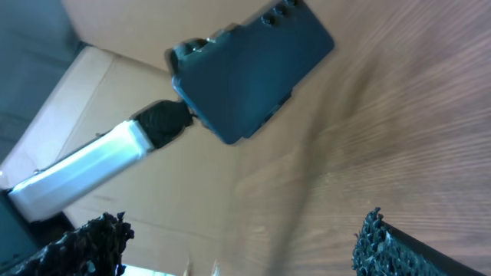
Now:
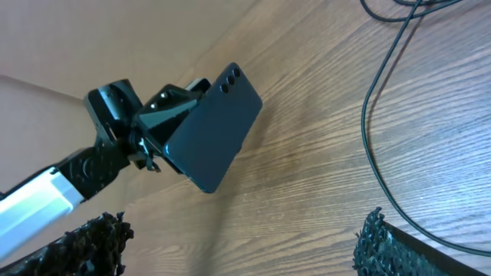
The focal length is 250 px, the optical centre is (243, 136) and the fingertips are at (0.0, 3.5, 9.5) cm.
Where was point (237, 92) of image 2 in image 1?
[292, 26]
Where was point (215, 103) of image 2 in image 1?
[254, 36]
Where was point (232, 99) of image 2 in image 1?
[283, 34]
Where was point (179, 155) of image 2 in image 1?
[190, 91]
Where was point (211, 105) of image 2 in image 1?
[246, 38]
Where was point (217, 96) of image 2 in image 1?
[258, 30]
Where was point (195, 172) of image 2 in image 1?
[210, 115]
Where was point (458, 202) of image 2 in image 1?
out of view
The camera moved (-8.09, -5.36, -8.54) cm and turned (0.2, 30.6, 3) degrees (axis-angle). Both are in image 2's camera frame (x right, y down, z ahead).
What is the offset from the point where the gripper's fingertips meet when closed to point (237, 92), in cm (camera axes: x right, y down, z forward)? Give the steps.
Match in image 1: (292, 26)
Lens distortion: small
Without the rotation = (292, 26) rotated by (-0.2, -30.6, -3) degrees = (148, 23)
Parallax in x = 148 - 237 = -89 px
Pixels from centre = 148 - 243 = -95 px
Depth = (focal length * move right - pixels from centre * move ahead) / parallax = (250 * (-8.09) - (-95) * (-8.54)) / (-89) = (-2022.5 - 811.3) / (-89) = -2833.8 / (-89) = 31.8 cm
Right of the camera = (x - centre x) * depth / focal length = (237 - 243) * 31.8 / 250 = -0.8 cm
Down from the camera = (y - centre y) * depth / focal length = (92 - 136) * 31.8 / 250 = -5.6 cm
From the fingertips = (right, down, depth) - fingertips = (-0.8, -5.6, 31.8) - (0.0, 3.5, 9.5) = (-0.8, -9.1, 22.3) cm
Between the fingers? no
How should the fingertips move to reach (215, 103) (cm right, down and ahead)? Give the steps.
Match in image 1: (254, 36)
Lens distortion: small
Without the rotation = (254, 36) rotated by (-0.2, -30.6, -3) degrees = (103, 27)
Parallax in x = 103 - 215 = -112 px
Pixels from centre = 103 - 243 = -140 px
Depth = (focal length * move right - pixels from centre * move ahead) / parallax = (250 * (-8.09) - (-140) * (-8.54)) / (-112) = (-2022.5 - 1195.6) / (-112) = -3218.1 / (-112) = 28.7 cm
Right of the camera = (x - centre x) * depth / focal length = (215 - 243) * 28.7 / 250 = -3.2 cm
Down from the camera = (y - centre y) * depth / focal length = (103 - 136) * 28.7 / 250 = -3.8 cm
From the fingertips = (right, down, depth) - fingertips = (-3.2, -3.8, 28.7) - (0.0, 3.5, 9.5) = (-3.2, -7.3, 19.2) cm
Between the fingers? no
